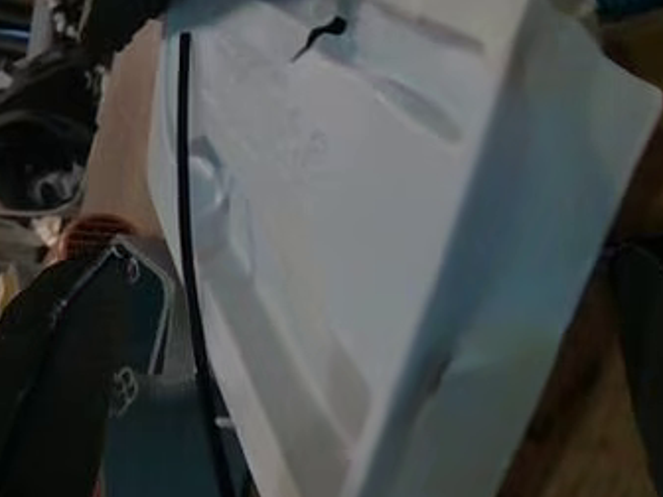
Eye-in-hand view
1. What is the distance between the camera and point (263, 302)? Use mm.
177 millimetres
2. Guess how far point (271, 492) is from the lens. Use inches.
5.9 inches
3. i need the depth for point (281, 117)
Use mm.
172 millimetres
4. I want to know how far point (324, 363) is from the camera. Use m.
0.141 metres
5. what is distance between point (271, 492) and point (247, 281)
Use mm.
53 millimetres
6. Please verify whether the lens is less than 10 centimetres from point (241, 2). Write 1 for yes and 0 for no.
0
